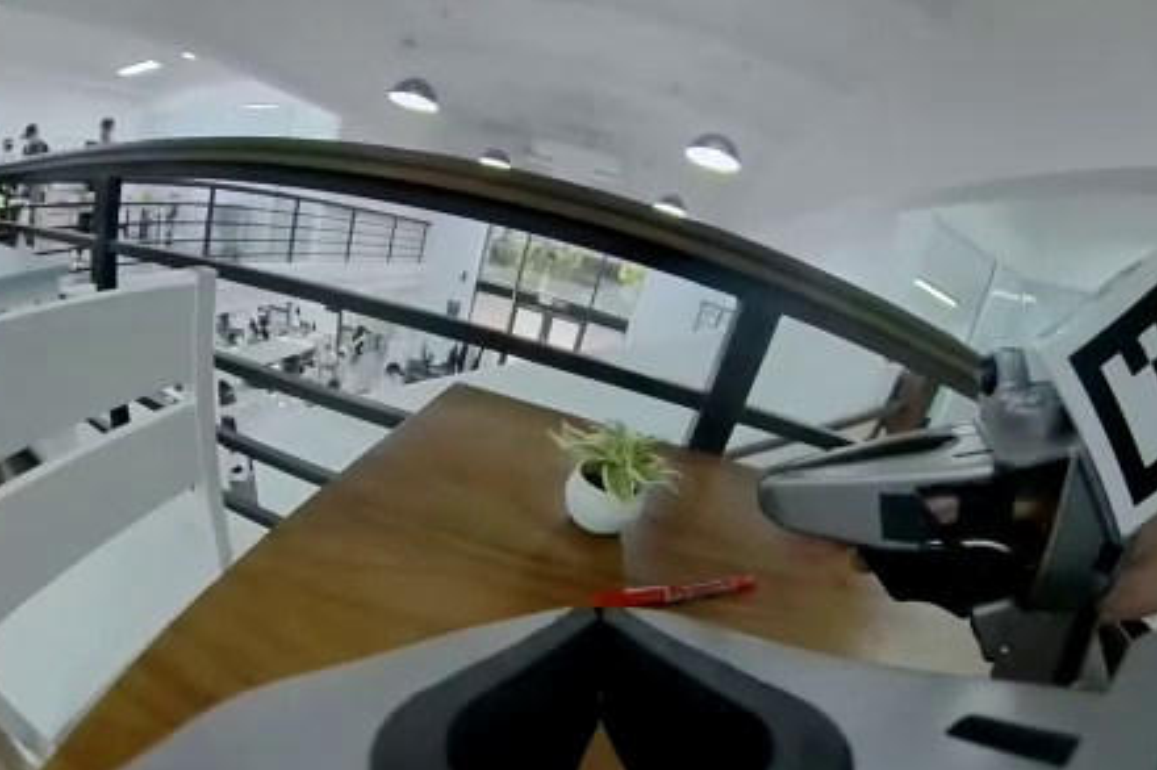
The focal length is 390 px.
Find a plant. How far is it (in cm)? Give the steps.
Location: (627, 461)
Edges: (598, 482), (635, 431)
Apparent span = √((635 - 598)² + (482 - 431)²) = 63 px
True span ≈ 4.6 cm
Depth = focal length · true span / apparent span = 390 · 4.6 / 63 = 28.5 cm
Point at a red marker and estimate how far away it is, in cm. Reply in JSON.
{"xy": [632, 597], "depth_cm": 23.8}
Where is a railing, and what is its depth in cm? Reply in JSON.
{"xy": [771, 290], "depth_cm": 50.3}
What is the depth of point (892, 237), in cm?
259.3
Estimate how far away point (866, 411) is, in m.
2.095
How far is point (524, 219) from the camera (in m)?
0.493
